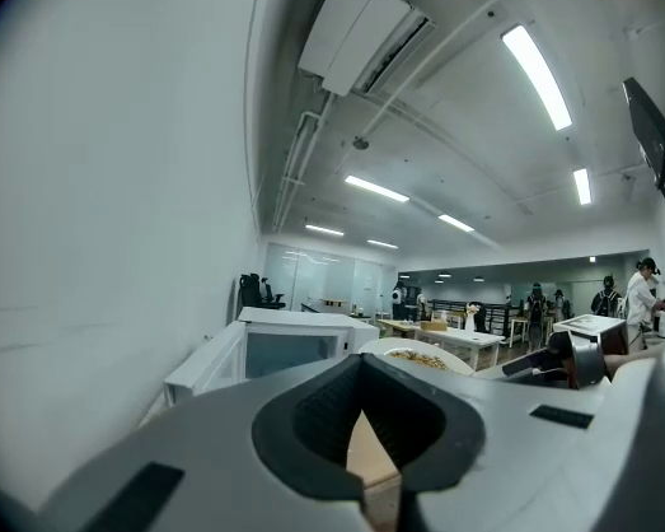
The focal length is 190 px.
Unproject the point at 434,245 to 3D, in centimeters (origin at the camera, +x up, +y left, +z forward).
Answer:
(65.0, -311.6, 538.7)

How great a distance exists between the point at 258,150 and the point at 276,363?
2.28 metres

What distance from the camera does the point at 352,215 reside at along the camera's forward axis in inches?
225.85

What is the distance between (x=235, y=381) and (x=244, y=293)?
6.578 ft

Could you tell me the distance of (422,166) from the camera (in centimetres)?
311.5

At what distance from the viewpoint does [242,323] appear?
480mm

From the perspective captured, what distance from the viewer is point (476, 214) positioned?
417.5 centimetres

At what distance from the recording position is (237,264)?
242.2cm

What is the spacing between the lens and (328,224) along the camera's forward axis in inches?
223.88

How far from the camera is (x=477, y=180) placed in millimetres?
2993

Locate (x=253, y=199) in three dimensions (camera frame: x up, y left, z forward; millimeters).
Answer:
(916, 1104, 2531)

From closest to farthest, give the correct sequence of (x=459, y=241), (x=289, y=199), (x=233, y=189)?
1. (x=233, y=189)
2. (x=289, y=199)
3. (x=459, y=241)

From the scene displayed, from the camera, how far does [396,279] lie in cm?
567.1

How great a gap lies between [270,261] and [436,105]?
5014 mm

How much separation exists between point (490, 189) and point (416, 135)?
2161 mm

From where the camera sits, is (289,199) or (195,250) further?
(289,199)

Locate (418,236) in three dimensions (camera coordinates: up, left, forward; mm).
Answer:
(947, -2702, 5610)

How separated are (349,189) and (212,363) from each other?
4.83 m

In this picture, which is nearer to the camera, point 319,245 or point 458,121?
point 458,121

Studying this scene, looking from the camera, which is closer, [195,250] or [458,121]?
[195,250]

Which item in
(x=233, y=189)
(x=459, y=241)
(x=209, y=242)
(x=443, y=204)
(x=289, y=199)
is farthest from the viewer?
(x=459, y=241)

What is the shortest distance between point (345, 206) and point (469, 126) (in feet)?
13.21

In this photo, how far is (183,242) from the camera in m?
0.75
